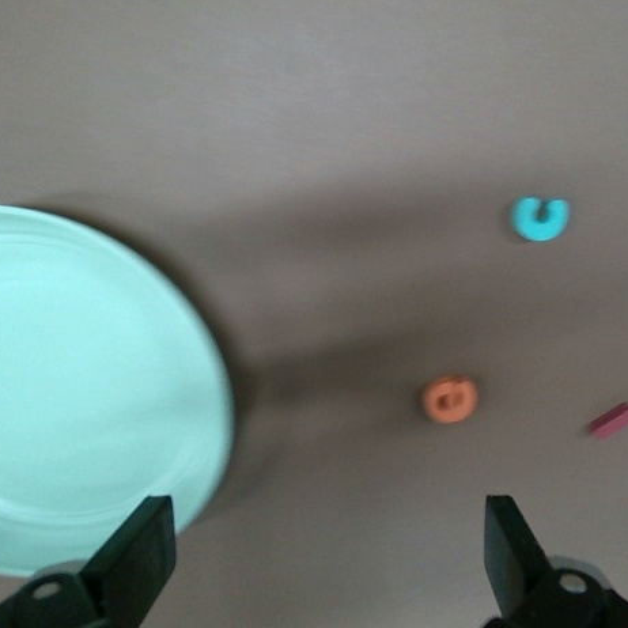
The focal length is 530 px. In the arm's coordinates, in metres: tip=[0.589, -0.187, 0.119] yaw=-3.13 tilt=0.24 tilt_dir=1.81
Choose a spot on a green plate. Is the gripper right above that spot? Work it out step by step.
Green plate: at (49, 385)
Spot straight below the gripper: (331, 351)
Gap right in the picture ~ -0.145 m
Gap up in the picture ~ -0.008 m
Picture right, in the arm's axes = (cos(yaw), sin(yaw)) = (cos(-3.13), sin(-3.13)) = (-1.000, -0.012)
Picture up, in the arm's axes = (-sin(yaw), cos(yaw)) = (0.012, -1.000)
Move = gap right * picture right + gap up * picture up = -0.145 * (-1.000, -0.012) + (-0.008) * (0.012, -1.000) = (0.145, 0.010) m
Goal = tip + move = (0.589, -0.187) + (0.145, 0.010) = (0.734, -0.177) m
Length of the move = sqrt(0.145**2 + 0.010**2) = 0.145 m
Lined up (within 0.02 m)? 0.145 >= 0.02, so no
